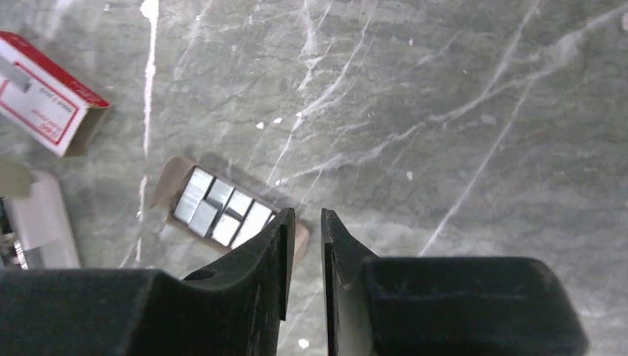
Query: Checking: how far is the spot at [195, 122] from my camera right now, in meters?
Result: About 0.193 meters.
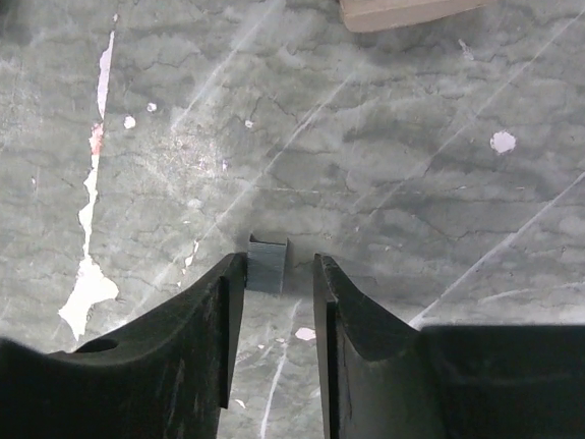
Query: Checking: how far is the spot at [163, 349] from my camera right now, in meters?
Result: About 0.072 meters.
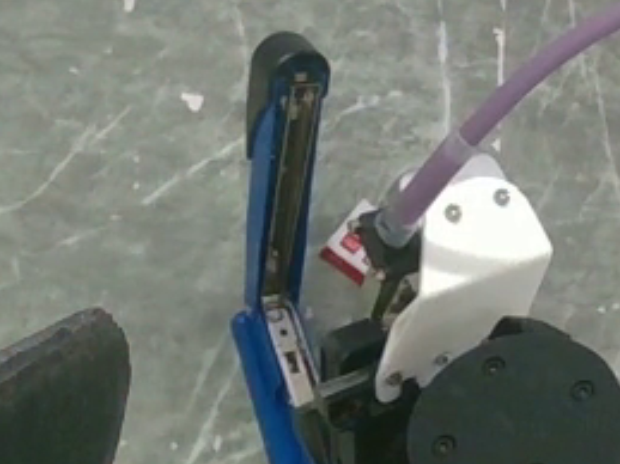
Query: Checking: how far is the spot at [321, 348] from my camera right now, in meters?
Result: About 0.369 meters.
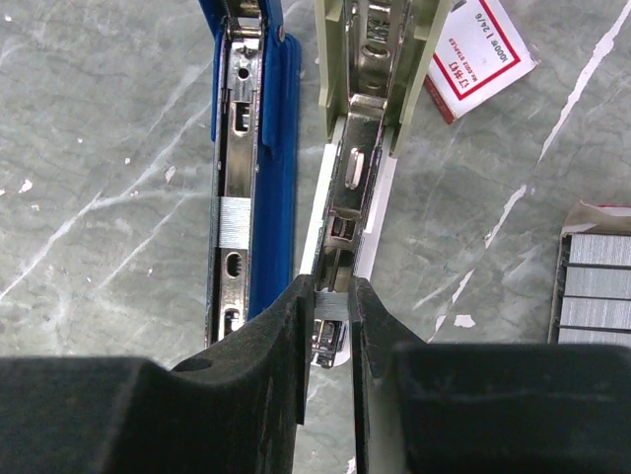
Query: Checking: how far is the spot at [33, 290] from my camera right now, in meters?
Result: About 0.208 meters.
